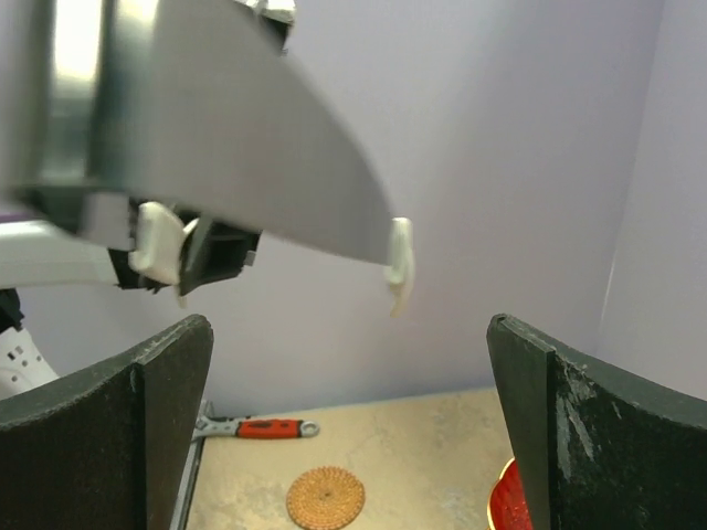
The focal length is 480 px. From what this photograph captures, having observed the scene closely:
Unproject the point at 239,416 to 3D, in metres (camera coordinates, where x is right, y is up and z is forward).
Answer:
(-0.211, -0.280, 0.879)

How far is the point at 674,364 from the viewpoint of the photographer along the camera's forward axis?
720 millimetres

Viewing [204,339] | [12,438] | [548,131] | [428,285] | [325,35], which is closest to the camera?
[12,438]

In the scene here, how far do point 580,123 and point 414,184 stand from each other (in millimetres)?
274

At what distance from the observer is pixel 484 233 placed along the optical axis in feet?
2.619

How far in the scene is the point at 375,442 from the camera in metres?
0.755

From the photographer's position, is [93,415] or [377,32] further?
[377,32]

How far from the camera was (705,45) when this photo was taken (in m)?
0.631

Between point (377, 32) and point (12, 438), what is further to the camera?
point (377, 32)

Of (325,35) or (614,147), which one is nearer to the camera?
(325,35)

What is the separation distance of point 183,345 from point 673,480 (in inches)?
4.32

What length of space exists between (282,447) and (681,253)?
671 millimetres

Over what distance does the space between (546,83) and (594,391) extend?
2.409 feet

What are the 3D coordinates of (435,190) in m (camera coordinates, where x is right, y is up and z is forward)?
(0.130, 0.117, 0.759)

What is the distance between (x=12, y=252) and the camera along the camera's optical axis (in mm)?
398

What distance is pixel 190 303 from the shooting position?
78.3 cm

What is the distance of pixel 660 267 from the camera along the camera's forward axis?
739mm

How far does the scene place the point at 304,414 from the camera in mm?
832

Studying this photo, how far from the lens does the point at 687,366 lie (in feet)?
2.279

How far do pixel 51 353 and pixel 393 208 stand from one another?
24.29 inches

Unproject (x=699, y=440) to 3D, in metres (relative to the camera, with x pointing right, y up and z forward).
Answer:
(0.045, -0.023, 0.061)

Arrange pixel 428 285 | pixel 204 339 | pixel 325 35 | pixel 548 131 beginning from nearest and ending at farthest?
pixel 204 339
pixel 325 35
pixel 548 131
pixel 428 285

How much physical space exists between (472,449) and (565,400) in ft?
2.277
